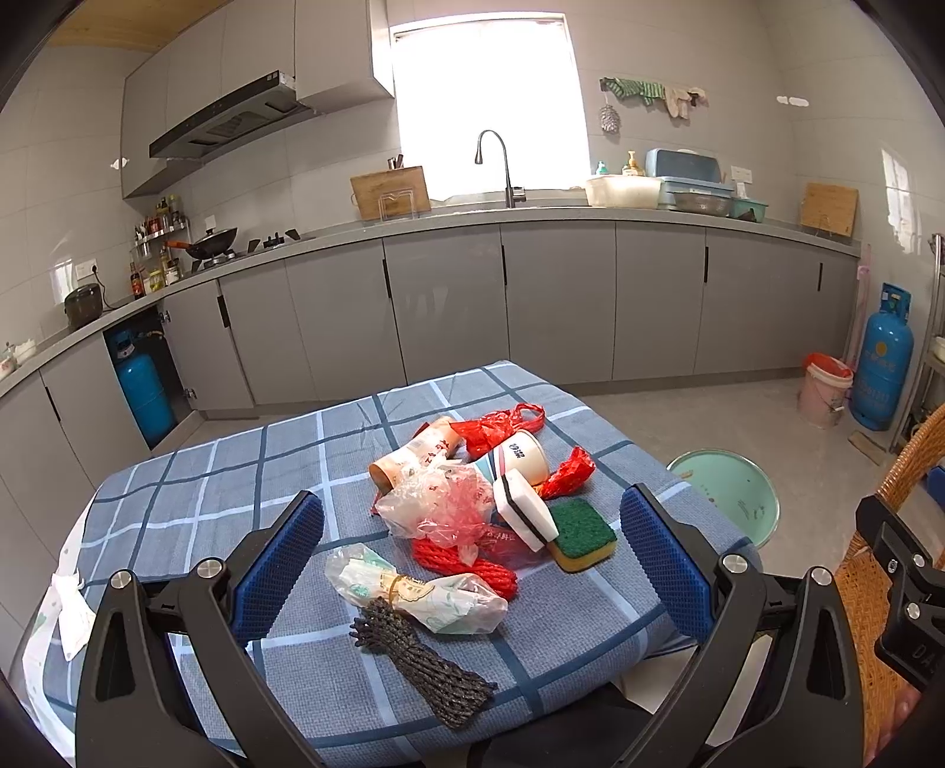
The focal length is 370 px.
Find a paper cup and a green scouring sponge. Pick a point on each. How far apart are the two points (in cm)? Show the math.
Paper cup: at (520, 452), depth ≈ 37.1 cm
Green scouring sponge: at (585, 540), depth ≈ 29.1 cm
Offset in the image plane ≈ 8.5 cm
Depth offset = 37.1 − 29.1 = 8.0 cm
Straight-line distance = √(offset in the image plane² + depth offset²) = √(8.5² + 8.0²) = 11.7 cm
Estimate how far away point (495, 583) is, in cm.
26.1
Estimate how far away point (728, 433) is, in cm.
113.9
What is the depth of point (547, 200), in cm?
158.6
